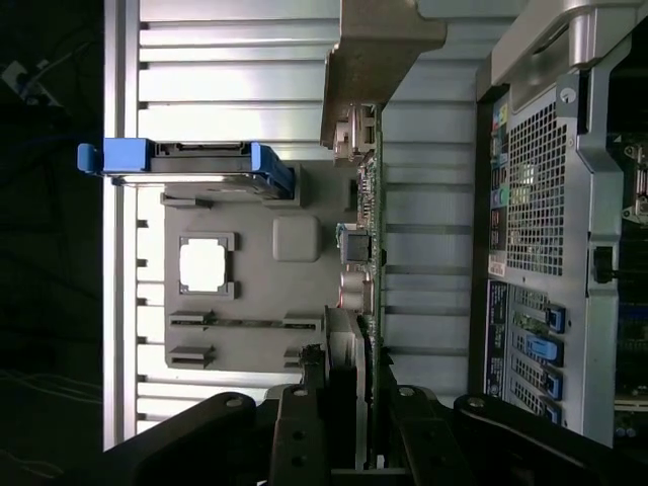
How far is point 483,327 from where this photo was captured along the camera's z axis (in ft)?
1.206

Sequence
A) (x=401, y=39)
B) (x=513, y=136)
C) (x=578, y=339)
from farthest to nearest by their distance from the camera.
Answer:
(x=513, y=136)
(x=578, y=339)
(x=401, y=39)

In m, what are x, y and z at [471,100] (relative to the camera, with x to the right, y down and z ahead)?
(0.140, -0.139, 0.375)

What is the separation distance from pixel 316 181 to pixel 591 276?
0.242 m

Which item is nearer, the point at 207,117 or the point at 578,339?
the point at 578,339

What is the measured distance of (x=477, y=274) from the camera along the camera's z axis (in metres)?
0.366

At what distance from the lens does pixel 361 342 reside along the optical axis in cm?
12.6

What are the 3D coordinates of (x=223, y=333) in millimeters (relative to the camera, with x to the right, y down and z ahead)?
(-98, 84, 393)

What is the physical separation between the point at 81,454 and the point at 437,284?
1.461 m

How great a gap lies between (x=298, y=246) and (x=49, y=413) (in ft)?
4.924

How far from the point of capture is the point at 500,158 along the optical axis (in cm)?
34.1

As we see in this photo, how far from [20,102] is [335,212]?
4.644ft

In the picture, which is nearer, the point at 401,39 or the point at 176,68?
the point at 401,39

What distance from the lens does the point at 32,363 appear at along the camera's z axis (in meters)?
1.306

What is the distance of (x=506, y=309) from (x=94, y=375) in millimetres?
1334

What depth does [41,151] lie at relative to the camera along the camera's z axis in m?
1.277

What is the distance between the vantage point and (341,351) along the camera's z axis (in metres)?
0.128

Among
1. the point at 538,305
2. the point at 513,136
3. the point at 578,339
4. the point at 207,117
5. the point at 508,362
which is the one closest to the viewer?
the point at 578,339

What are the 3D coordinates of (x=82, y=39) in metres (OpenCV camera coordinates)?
(-0.770, -0.667, 1.262)

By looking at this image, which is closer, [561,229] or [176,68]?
[561,229]

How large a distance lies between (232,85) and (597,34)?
30.4 centimetres

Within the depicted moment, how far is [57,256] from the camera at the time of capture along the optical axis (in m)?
1.273

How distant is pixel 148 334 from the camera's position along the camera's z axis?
0.410 metres
